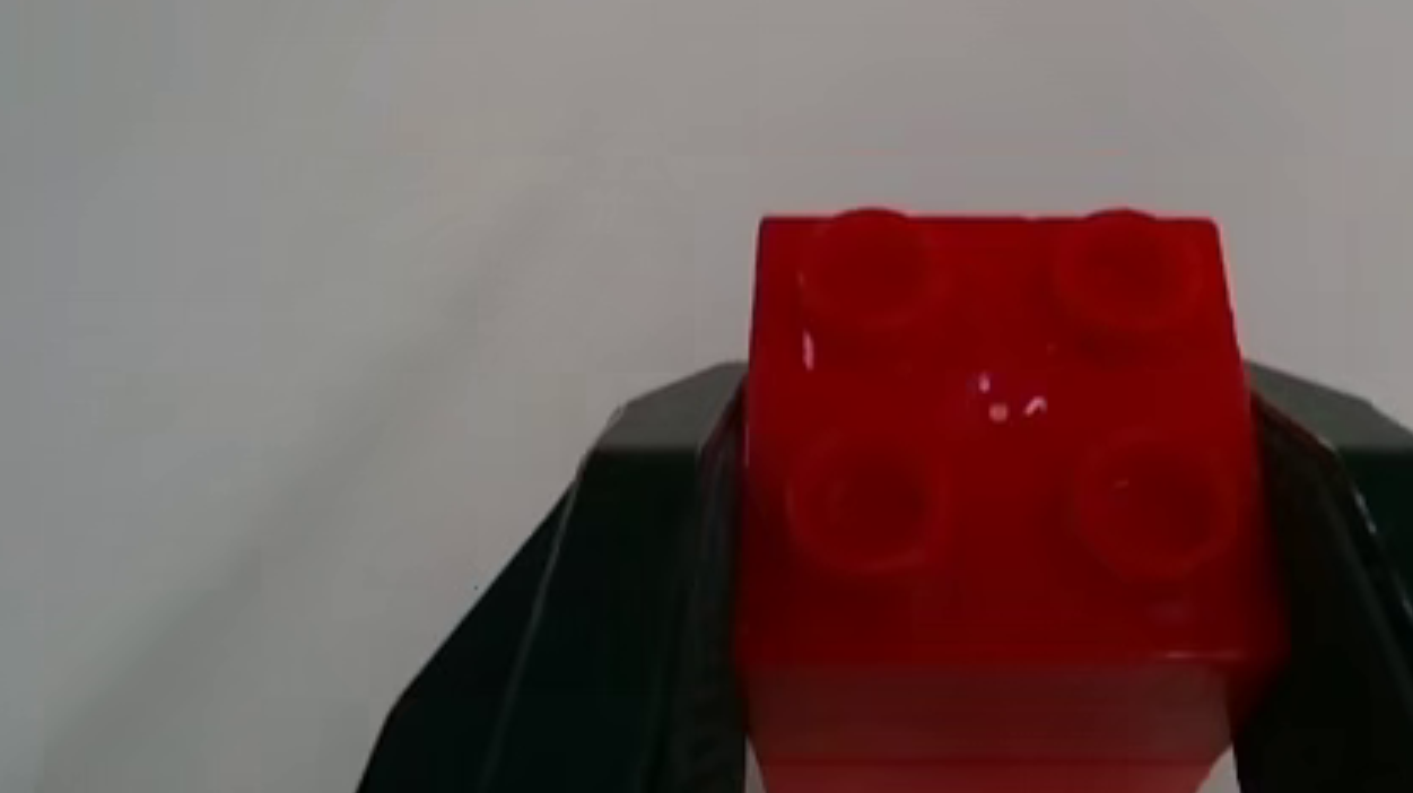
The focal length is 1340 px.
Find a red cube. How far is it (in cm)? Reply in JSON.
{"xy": [1001, 506], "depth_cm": 7.8}
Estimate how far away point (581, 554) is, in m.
0.07
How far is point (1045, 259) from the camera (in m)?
0.09
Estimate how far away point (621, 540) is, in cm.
6.8
